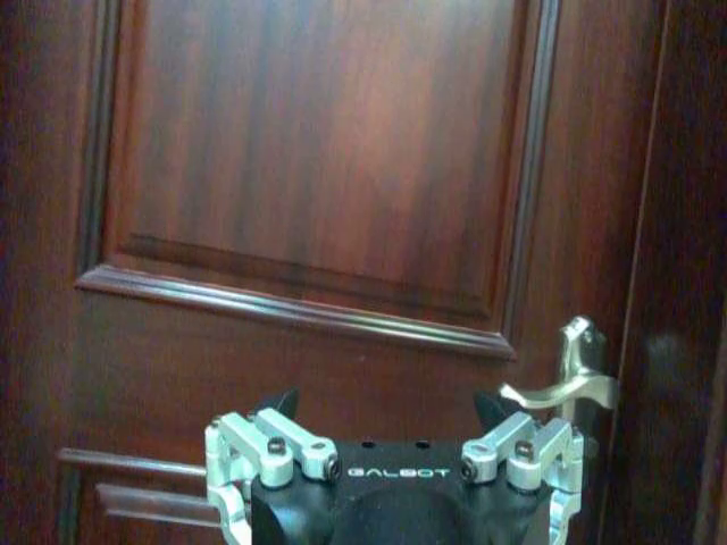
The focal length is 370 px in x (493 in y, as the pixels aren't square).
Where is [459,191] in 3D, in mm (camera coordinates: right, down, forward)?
(90, -64, 375)

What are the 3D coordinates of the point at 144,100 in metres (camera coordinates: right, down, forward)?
(-0.216, -0.125, 0.349)

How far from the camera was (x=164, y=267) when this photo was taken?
35.6 cm

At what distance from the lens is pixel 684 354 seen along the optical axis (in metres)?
0.325

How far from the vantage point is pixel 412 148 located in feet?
1.215

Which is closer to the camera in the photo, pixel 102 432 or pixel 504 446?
pixel 504 446

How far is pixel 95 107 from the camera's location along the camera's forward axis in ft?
1.132

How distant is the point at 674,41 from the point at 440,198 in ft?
0.841

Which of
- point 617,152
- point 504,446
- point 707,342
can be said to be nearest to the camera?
point 504,446

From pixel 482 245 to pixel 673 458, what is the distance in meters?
0.217

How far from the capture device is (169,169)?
35.3 centimetres

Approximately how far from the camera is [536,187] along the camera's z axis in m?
0.380

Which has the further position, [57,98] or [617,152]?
[617,152]

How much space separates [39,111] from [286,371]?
293 millimetres

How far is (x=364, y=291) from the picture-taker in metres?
0.371

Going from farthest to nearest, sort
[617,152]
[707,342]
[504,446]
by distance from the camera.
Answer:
1. [617,152]
2. [707,342]
3. [504,446]

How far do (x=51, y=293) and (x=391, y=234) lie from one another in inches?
12.94

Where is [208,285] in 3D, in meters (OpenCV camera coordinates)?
(-0.159, 0.008, 0.360)

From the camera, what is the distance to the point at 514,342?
1.257ft

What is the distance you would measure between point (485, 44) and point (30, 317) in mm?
486

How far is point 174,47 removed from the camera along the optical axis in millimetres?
350

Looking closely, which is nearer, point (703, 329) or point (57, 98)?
point (703, 329)

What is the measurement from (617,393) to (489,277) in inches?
5.57
